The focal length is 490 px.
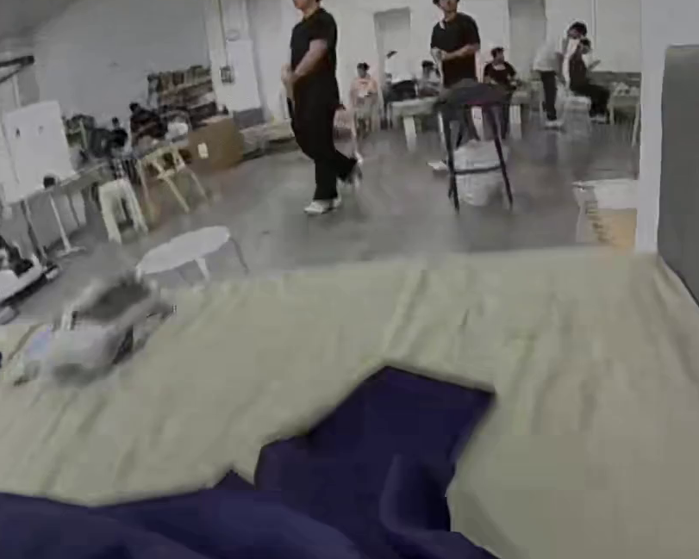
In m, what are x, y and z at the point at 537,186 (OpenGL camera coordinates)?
(1.276, 0.692, -3.267)

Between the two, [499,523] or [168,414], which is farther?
[168,414]

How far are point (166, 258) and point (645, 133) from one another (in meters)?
1.364

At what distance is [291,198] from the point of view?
167.76 inches

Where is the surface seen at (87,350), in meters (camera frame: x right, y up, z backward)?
(-0.442, -0.093, -0.759)

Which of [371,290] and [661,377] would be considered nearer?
[661,377]

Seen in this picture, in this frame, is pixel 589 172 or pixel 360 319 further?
pixel 589 172

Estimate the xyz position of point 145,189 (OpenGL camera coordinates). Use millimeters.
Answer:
(-2059, 934, -4739)

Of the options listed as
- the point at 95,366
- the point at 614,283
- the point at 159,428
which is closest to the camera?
the point at 159,428

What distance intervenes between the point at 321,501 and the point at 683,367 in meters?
0.419

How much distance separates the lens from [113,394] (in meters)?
0.701

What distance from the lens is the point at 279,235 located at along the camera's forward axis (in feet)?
10.717

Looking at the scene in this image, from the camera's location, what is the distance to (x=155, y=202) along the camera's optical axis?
4.840 metres

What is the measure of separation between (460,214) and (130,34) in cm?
596.5

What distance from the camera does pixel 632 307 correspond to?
59.8 centimetres

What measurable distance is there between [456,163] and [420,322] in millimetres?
2431

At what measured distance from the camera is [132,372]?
751 millimetres

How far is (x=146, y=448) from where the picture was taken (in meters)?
0.553

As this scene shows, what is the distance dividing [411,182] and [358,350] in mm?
3460

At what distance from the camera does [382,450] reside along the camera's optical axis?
1.481 feet

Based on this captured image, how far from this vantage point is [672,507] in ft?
0.971

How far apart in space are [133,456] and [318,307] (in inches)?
14.63

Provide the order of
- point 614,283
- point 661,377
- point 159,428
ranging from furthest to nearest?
1. point 614,283
2. point 159,428
3. point 661,377
